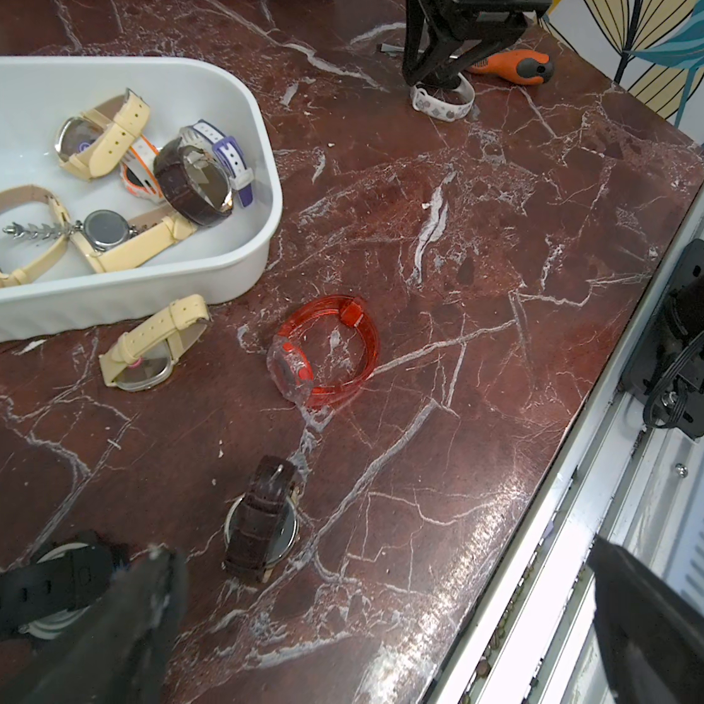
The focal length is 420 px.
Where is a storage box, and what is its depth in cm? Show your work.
Pixel: (43, 314)
Endpoints: (32, 57), (32, 337)
Span in the image = 337 - 57 = 280 px
Physical span ~ 17.1 cm
Depth = focal length * physical span / span in the image = 420 * 17.1 / 280 = 25.7 cm
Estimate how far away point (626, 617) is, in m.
0.082
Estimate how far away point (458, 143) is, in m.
0.424
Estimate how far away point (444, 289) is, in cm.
34.6
